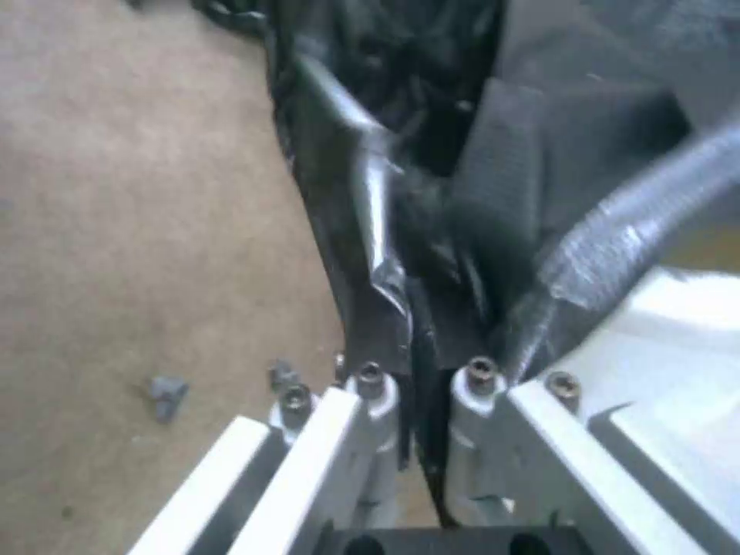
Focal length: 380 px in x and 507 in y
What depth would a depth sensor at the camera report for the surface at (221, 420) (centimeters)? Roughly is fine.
51 cm
